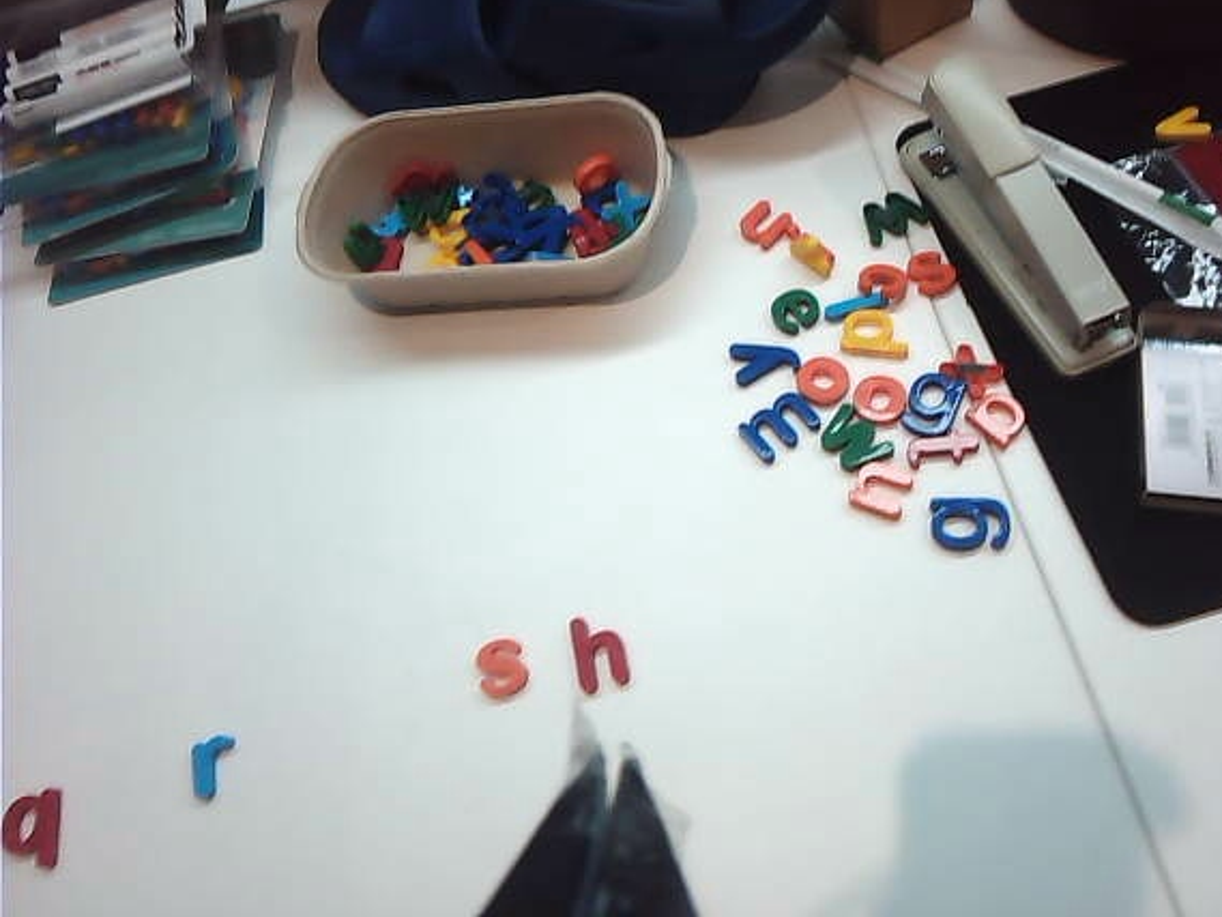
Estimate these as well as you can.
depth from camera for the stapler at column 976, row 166 Estimated at 44.7cm.
